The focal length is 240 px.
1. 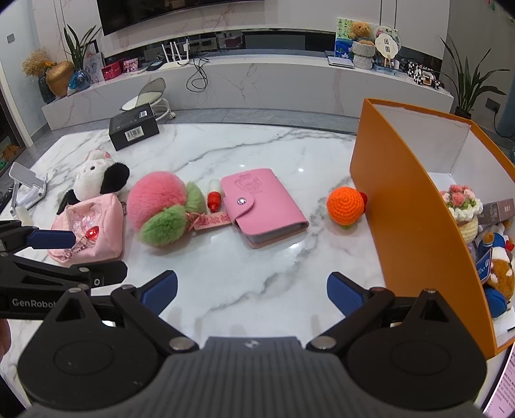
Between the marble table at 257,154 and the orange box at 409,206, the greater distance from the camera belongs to the marble table.
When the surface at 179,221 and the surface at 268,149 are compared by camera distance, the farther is the surface at 268,149.
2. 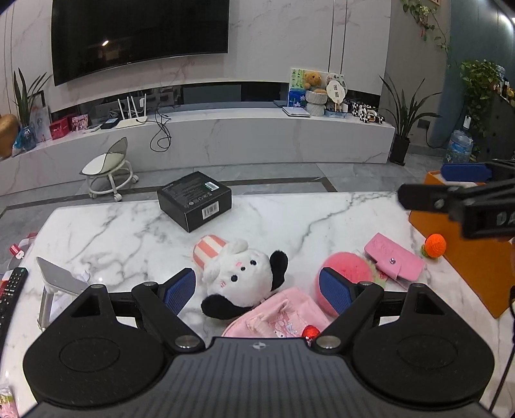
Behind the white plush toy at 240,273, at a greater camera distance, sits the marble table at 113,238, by 12 centimetres.
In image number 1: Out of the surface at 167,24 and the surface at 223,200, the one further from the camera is the surface at 167,24.
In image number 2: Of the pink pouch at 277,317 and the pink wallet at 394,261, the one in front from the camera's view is the pink pouch.
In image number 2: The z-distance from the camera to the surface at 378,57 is 137 centimetres.
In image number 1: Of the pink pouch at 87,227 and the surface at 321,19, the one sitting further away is the surface at 321,19.
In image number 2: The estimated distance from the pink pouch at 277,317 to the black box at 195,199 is 24 centimetres.
